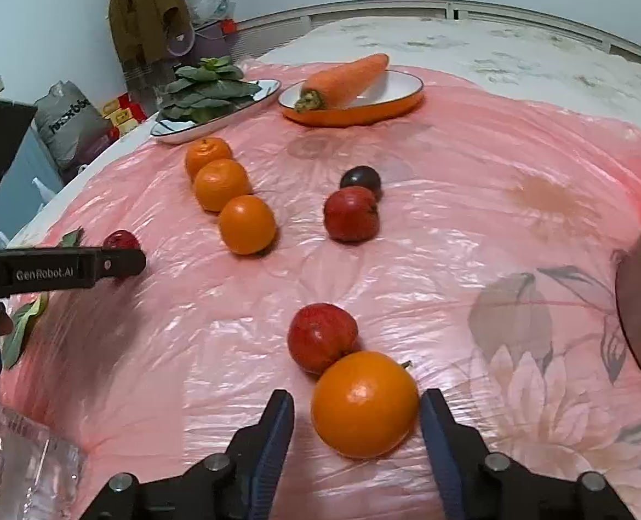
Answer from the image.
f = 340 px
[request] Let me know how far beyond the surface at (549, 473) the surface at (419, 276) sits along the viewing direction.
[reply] 8.2 cm
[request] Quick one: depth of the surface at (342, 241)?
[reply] 20.1 cm
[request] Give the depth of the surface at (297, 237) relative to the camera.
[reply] 21.1 cm
